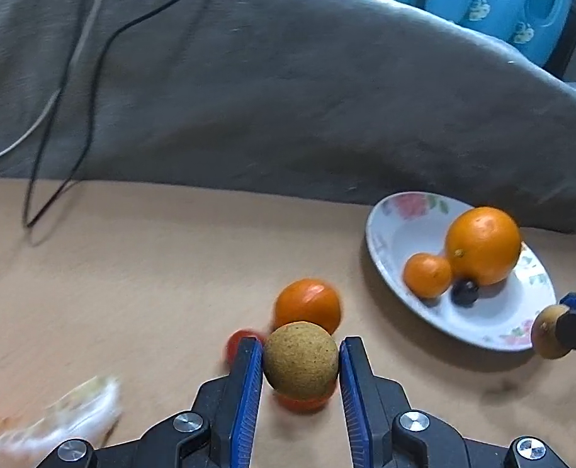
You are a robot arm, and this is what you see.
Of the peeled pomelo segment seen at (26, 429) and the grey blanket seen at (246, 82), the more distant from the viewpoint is the grey blanket.
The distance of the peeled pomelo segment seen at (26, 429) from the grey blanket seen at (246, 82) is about 26.5 cm.
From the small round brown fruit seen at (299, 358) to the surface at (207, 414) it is 3.6 cm.
